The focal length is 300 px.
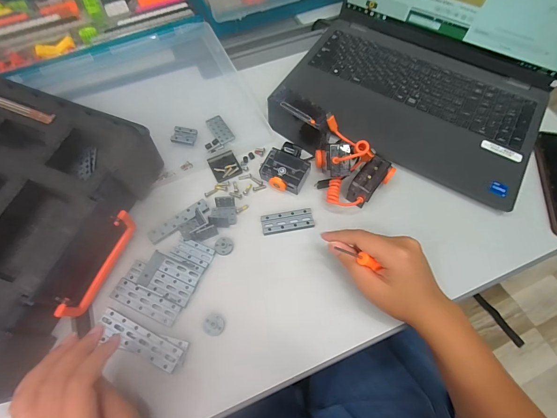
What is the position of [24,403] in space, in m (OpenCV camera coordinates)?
(-0.185, 0.141, 0.214)

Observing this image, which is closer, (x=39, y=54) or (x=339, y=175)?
(x=339, y=175)

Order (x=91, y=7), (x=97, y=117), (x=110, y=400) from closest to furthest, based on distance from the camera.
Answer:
1. (x=110, y=400)
2. (x=97, y=117)
3. (x=91, y=7)

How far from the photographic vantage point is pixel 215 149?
1.381 ft

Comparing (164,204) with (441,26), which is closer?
(164,204)

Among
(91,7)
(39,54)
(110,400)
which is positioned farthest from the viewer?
(91,7)

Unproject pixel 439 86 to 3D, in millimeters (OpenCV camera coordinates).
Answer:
(244, -186, 466)

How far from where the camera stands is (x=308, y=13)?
0.562 meters

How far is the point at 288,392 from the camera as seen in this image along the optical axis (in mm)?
510

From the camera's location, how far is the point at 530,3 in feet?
1.410

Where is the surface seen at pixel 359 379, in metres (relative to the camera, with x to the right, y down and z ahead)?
(0.119, 0.253, 0.452)

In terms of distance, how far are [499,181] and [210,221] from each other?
14.57 inches

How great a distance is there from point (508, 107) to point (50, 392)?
61.7 cm

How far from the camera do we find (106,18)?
20.02 inches

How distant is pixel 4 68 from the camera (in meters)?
0.453

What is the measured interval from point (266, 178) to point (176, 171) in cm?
12.2

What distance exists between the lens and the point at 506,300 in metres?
0.927

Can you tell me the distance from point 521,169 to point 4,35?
80.9 cm

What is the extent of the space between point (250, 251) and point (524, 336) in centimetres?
96.3

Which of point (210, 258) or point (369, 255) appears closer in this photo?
point (369, 255)

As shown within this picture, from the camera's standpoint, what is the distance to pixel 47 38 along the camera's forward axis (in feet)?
1.585

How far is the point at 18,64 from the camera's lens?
1.500 ft

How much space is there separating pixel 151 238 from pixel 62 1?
50.8 centimetres
